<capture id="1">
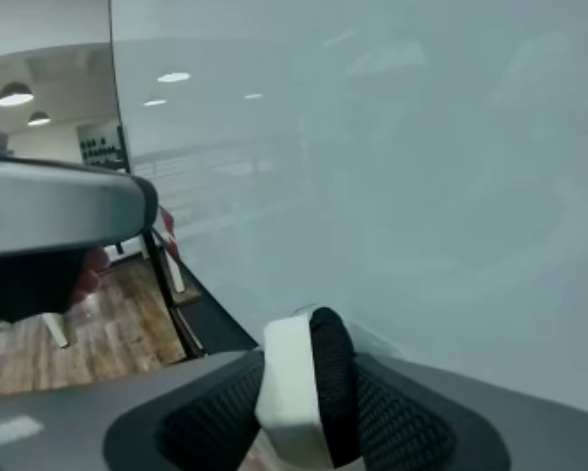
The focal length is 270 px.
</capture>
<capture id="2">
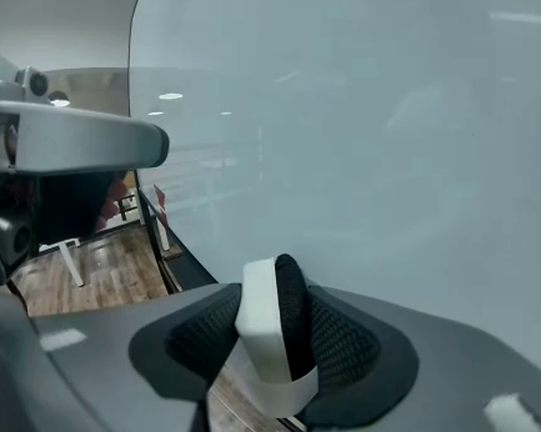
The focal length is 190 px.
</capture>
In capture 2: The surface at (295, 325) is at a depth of 9.5cm.
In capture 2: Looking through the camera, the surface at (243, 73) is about 12.6cm away.
